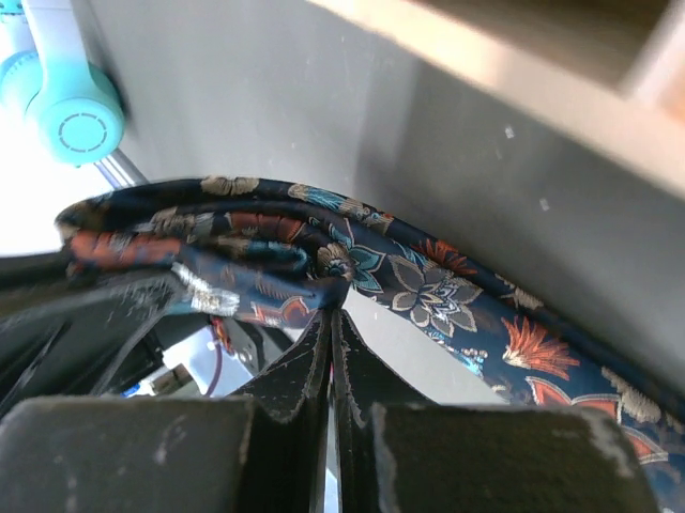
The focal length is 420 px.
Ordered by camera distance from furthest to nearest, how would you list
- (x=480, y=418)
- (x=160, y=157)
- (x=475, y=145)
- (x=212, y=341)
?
(x=212, y=341) → (x=160, y=157) → (x=475, y=145) → (x=480, y=418)

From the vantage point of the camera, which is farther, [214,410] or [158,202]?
[158,202]

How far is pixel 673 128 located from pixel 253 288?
112 millimetres

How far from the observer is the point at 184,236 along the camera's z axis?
135 mm

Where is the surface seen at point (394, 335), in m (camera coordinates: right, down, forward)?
(0.025, 0.036, 0.201)

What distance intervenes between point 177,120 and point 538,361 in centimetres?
26.1

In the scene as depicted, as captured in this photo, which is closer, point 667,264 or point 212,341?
point 667,264

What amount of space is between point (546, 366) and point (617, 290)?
0.090 feet

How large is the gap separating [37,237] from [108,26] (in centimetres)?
43.9

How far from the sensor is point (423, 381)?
202 millimetres

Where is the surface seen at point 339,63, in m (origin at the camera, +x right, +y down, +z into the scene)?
(-0.001, -0.066, 0.140)

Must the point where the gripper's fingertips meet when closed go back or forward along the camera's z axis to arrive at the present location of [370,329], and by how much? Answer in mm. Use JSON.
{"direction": "forward", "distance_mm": 68}

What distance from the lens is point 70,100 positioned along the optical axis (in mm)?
304

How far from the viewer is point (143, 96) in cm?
30.3

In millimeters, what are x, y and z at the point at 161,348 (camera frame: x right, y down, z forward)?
(-171, 84, 393)

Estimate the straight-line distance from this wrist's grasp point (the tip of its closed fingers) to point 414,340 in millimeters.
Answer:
57

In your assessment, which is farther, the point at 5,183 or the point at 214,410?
the point at 5,183

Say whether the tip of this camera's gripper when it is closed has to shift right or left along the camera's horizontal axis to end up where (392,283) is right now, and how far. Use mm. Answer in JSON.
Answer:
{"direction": "right", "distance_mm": 20}

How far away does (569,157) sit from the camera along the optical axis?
0.324 ft

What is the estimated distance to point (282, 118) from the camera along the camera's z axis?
0.596 feet

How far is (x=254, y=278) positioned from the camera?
0.425 ft

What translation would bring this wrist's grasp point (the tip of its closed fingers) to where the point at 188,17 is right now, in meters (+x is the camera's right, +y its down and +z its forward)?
(-0.070, -0.137, 0.051)

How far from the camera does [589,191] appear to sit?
0.099 meters

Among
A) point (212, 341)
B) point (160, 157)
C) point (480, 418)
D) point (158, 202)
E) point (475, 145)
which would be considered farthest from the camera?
point (212, 341)

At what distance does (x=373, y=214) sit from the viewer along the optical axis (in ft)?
0.447

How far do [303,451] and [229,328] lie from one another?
1.264 ft

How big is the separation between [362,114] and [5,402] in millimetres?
140
